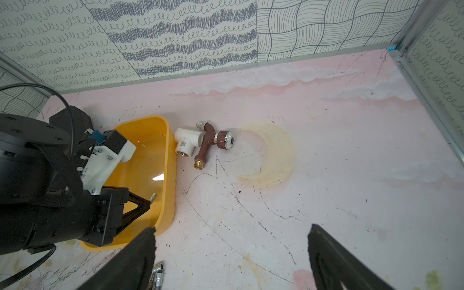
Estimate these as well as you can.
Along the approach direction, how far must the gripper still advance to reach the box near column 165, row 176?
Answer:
17.9 cm.
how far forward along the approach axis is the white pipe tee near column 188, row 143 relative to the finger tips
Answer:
26.1 cm.
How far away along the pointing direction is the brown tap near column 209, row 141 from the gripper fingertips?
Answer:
26.7 cm.
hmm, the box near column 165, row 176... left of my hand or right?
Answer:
Left.
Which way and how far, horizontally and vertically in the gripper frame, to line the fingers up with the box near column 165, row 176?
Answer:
Left by 12.2 cm and down by 10.0 cm.
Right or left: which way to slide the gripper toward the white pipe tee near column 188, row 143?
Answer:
Left.
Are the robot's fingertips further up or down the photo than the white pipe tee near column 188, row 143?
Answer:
Down.
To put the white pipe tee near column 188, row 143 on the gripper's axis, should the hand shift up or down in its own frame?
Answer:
Down.
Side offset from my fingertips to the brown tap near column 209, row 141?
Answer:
Left by 4.8 cm.
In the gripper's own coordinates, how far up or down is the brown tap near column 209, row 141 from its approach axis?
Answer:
Down by 7.7 cm.
